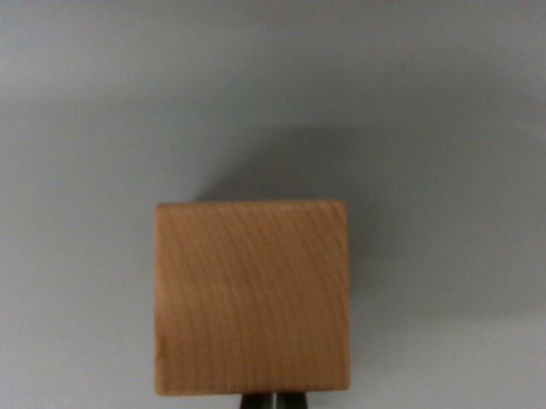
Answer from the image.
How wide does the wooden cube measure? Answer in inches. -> approximately 1.7 inches
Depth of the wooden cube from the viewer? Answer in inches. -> approximately 4.6 inches
